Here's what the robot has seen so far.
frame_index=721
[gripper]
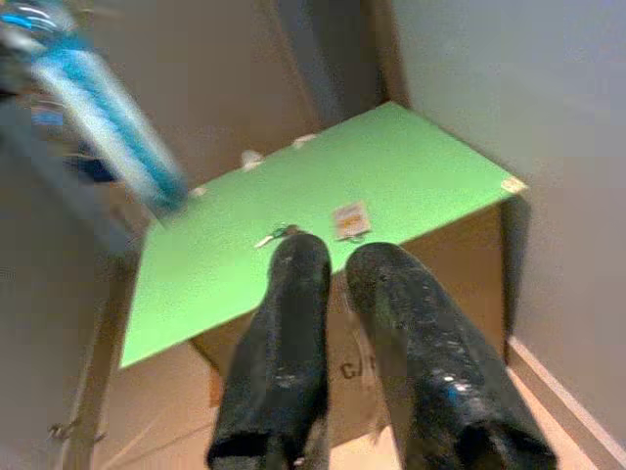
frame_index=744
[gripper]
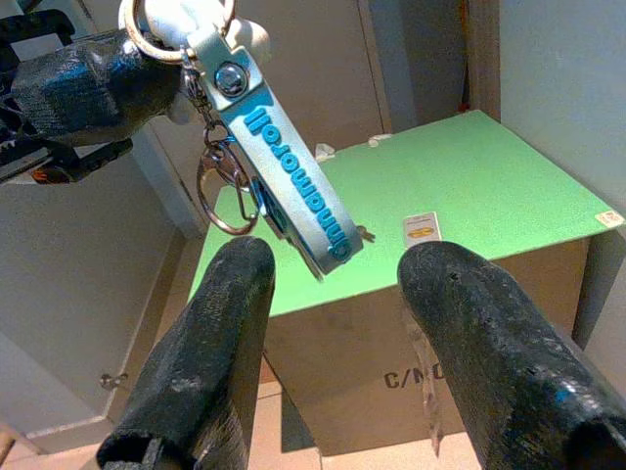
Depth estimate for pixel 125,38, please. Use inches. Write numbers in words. Six inches
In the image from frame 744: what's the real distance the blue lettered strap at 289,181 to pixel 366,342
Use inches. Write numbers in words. Twenty-one inches
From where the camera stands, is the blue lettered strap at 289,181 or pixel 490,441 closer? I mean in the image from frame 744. Pixel 490,441
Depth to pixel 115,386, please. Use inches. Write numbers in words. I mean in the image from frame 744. Forty-four inches
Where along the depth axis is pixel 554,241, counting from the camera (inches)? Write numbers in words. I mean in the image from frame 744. Nineteen inches
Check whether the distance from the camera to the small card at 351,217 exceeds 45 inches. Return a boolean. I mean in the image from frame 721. False
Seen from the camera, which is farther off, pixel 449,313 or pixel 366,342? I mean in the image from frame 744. Pixel 366,342
